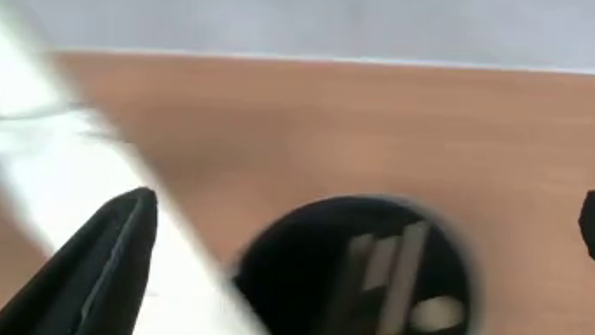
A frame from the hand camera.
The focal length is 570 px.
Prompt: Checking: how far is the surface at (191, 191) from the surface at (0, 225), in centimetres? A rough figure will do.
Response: I'd say 26 centimetres.

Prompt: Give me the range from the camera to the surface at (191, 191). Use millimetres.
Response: Its depth is about 710 millimetres.

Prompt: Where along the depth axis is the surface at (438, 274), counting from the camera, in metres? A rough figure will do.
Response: 0.30 metres or so.

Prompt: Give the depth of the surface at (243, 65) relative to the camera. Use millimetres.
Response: Looks like 883 millimetres.

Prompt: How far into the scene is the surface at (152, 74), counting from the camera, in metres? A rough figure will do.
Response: It's roughly 0.93 metres from the lens.

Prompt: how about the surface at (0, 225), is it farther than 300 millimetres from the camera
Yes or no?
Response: Yes

